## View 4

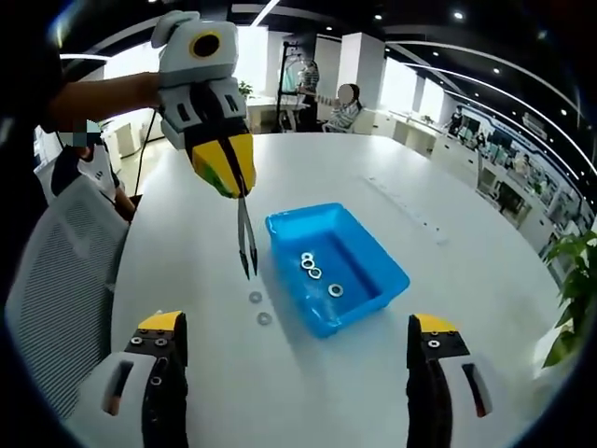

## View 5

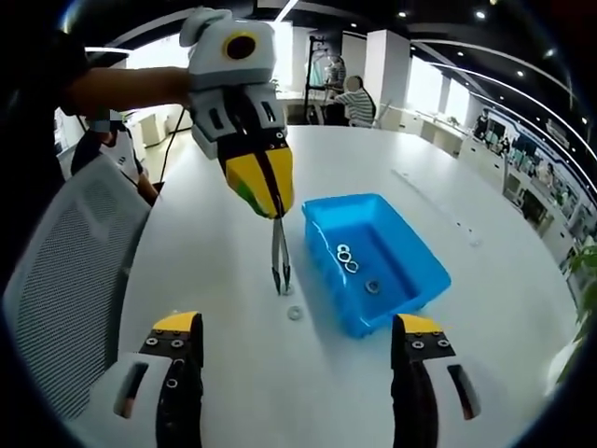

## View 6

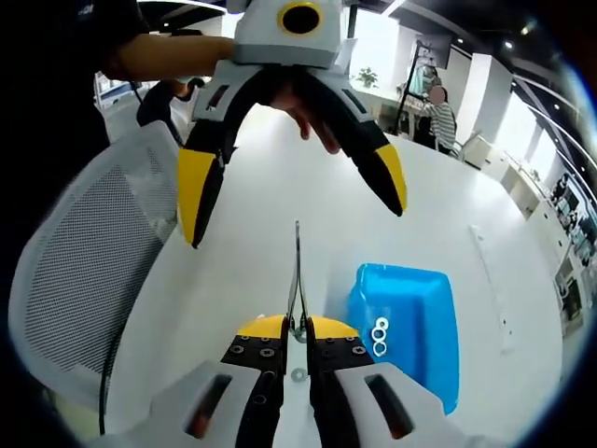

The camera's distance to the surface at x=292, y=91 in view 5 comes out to 278.8 centimetres.
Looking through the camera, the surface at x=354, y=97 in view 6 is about 12.3 centimetres away.
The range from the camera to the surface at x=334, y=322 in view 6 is 9.7 centimetres.
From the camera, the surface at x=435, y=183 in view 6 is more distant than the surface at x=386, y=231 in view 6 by 13.3 centimetres.
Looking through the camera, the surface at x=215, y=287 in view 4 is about 22.9 centimetres away.
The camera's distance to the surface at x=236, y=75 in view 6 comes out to 9.8 centimetres.
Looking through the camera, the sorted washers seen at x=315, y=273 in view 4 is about 25.7 centimetres away.
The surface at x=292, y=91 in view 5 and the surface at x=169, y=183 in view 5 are 329.6 centimetres apart.
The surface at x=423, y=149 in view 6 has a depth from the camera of 59.1 centimetres.
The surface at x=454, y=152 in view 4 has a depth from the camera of 170.3 centimetres.
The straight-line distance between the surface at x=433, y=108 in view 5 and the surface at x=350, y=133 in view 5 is 497.3 centimetres.
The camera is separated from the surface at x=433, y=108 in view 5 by 346.3 centimetres.
